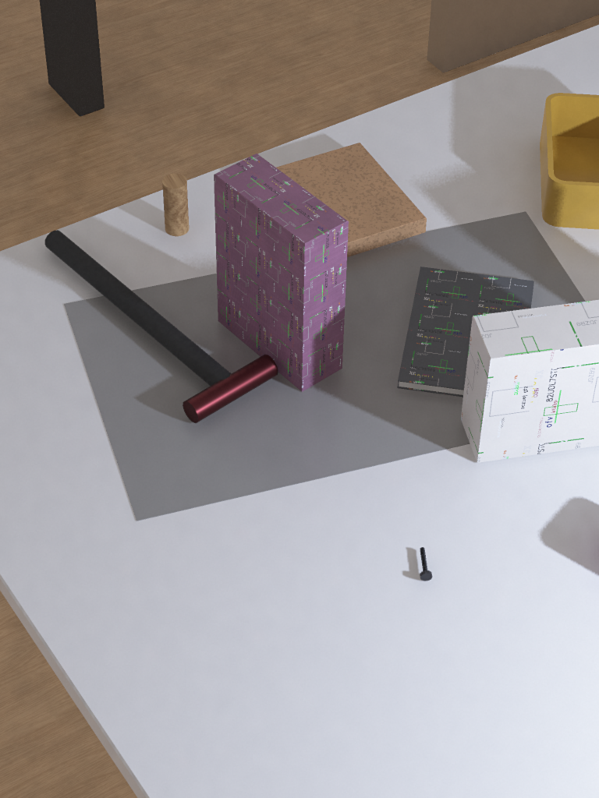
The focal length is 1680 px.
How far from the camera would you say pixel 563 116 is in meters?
2.11

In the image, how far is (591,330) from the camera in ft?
5.45

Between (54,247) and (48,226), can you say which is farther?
(48,226)

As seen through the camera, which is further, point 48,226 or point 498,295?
point 48,226

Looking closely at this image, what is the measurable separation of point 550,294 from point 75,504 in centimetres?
60.8

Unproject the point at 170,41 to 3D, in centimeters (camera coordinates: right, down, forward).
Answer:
(-27.2, -75.3, 353.0)

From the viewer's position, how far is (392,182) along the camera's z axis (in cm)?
203.1

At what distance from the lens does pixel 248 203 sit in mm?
1710

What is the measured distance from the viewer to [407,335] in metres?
1.85

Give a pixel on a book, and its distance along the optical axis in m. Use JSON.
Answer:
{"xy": [451, 324], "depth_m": 1.869}

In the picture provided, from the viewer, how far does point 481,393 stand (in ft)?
5.51

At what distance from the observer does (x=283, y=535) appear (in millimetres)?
1664

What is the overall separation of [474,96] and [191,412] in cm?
69.2

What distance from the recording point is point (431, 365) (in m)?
1.82

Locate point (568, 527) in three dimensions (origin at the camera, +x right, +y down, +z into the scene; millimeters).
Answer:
(269, 129, 1676)

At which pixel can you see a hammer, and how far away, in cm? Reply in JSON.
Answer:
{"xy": [168, 335], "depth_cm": 183.2}

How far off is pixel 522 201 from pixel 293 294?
446 mm

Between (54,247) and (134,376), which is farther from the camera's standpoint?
(54,247)

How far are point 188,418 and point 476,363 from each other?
0.31 meters
